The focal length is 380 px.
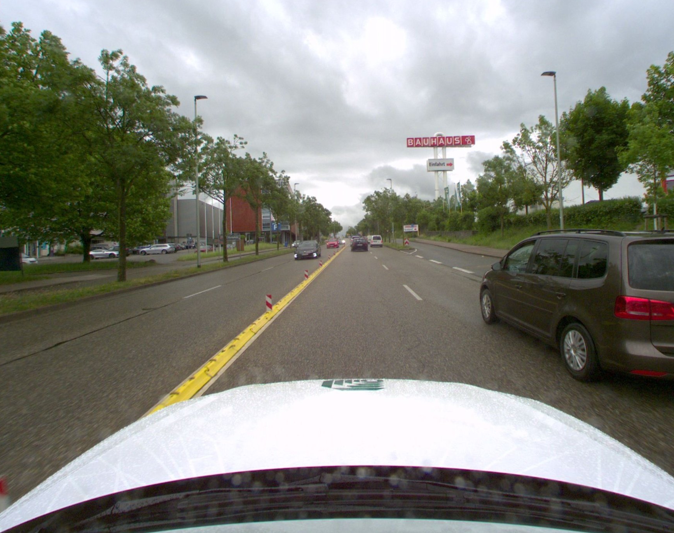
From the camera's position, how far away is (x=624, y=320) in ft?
10.9

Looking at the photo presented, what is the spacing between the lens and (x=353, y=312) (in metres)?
7.79

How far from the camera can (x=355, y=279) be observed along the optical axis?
46.2ft

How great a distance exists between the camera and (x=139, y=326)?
749 centimetres

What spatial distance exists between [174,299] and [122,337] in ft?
15.3

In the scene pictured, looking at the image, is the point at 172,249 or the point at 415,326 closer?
the point at 415,326

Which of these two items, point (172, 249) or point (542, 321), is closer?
point (542, 321)

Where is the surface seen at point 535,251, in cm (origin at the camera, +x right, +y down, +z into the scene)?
(283, -22, 528)

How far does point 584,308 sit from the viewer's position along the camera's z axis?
3927mm

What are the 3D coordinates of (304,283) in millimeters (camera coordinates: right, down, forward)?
(-1048, 531, 12583)

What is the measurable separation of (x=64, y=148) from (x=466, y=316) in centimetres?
1714

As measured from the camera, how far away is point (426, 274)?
15.3 m

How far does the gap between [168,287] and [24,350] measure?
29.5 ft

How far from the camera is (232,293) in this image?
11437 millimetres

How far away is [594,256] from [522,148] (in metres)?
23.5

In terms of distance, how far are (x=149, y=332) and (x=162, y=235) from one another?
26144mm

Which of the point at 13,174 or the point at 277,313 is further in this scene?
the point at 13,174

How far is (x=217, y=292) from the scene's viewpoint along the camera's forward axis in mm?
12278

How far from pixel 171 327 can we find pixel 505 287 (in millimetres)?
5930

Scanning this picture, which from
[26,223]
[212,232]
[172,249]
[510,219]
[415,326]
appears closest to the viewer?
[415,326]

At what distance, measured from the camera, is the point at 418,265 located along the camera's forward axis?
19843 mm

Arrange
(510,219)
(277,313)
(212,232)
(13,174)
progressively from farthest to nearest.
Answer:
1. (212,232)
2. (510,219)
3. (13,174)
4. (277,313)

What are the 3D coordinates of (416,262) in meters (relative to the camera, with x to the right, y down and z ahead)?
(4.83, -0.28, 22.59)
